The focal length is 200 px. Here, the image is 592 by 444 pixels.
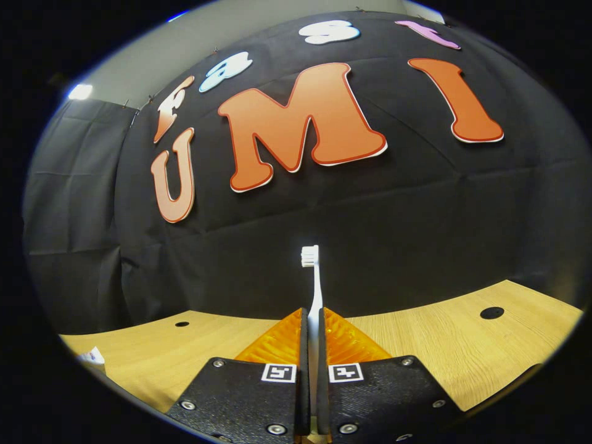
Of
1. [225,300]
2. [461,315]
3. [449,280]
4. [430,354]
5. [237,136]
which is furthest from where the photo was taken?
[225,300]

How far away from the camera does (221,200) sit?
491 mm

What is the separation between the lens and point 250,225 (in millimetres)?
472

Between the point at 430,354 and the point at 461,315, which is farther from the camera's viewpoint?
the point at 461,315

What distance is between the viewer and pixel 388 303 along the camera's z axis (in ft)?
1.27

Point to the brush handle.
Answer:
[318,293]

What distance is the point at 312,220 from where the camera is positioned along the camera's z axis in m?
0.41

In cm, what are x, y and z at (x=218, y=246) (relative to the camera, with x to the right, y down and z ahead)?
(-22.0, 7.8, 52.4)

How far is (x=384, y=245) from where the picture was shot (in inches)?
14.60

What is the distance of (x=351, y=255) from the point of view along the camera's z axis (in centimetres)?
39.9

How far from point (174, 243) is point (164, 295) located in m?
0.30

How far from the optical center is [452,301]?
32.0cm

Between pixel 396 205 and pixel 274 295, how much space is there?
0.39 m

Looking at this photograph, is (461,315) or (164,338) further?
(164,338)

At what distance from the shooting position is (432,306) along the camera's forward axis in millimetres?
340

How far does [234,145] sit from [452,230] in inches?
21.75

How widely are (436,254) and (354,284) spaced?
0.20m

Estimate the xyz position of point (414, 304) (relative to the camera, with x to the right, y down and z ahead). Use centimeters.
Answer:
(27.7, 22.3, 36.7)
